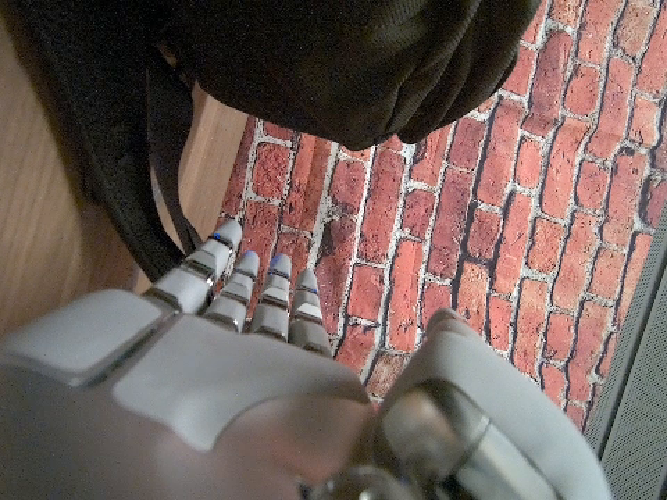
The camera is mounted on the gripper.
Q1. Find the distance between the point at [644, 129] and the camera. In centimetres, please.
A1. Close to 65.7 centimetres.

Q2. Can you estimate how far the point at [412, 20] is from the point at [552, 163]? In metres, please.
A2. Approximately 0.647 metres.

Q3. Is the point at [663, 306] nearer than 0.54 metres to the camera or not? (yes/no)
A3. No

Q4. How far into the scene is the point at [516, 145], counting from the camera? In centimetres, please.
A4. 61.7 centimetres.

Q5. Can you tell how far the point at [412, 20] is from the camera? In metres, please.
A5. Close to 0.121 metres.

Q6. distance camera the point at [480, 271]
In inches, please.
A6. I'd say 23.7 inches.

